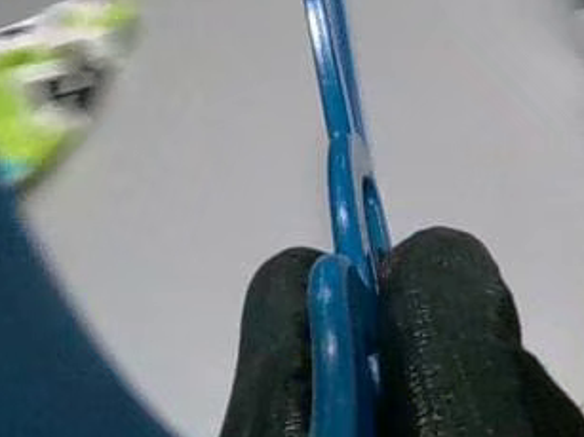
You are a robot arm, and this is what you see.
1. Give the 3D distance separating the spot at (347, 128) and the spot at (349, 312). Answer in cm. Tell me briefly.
About 4.2 cm apart.
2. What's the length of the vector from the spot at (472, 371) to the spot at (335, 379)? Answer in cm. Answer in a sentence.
It's about 1.2 cm.
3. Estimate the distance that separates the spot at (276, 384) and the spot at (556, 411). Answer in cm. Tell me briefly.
Straight line: 2.4 cm.
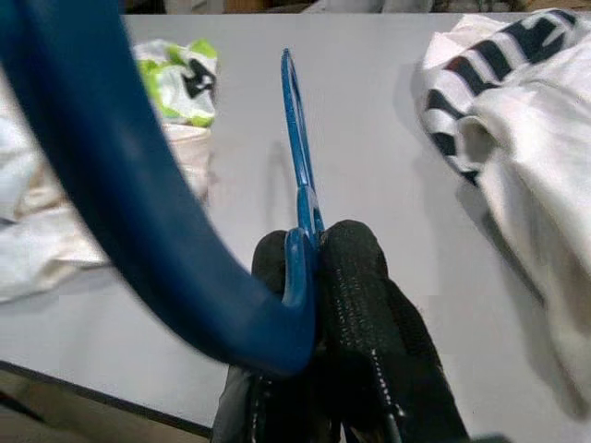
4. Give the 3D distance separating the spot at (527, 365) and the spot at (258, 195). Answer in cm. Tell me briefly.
About 19.1 cm apart.
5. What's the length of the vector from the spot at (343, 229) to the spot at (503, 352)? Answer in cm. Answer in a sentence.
It's about 15.8 cm.
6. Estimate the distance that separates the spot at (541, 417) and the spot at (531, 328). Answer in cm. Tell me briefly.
Straight line: 4.6 cm.
